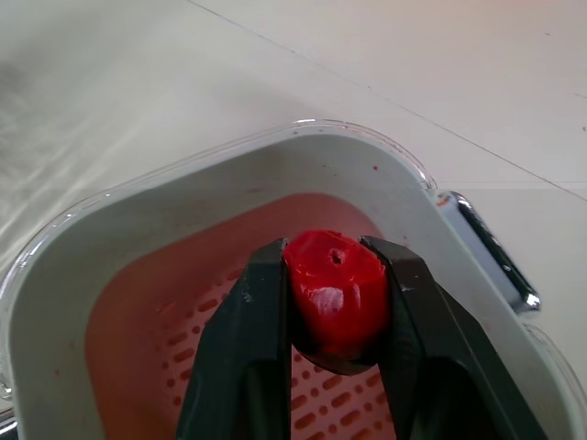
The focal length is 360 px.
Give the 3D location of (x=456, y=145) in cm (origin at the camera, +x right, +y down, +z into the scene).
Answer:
(10.0, -4.6, 22.2)

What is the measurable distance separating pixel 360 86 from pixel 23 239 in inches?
8.51

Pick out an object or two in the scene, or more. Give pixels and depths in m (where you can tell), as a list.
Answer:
- pink colander (138, 335)
- single cherry (336, 289): 0.067 m

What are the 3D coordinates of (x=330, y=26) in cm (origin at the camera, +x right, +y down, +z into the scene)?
(2.6, -14.3, 26.3)

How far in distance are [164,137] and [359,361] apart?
0.184 meters

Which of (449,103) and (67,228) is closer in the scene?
(67,228)

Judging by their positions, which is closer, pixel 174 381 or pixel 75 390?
pixel 75 390

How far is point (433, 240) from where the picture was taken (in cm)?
12.4

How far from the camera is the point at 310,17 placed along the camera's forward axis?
26.6 centimetres

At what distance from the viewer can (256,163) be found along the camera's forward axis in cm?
12.8

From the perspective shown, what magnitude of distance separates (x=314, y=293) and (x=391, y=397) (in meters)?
0.025

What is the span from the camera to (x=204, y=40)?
0.249 meters

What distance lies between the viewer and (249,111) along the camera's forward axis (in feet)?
0.738

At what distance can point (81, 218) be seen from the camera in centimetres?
11.2

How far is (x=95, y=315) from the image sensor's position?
14.1cm

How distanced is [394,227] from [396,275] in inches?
2.96

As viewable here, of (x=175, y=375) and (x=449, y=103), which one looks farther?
(x=449, y=103)

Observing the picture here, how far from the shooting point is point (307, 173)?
14.1 centimetres
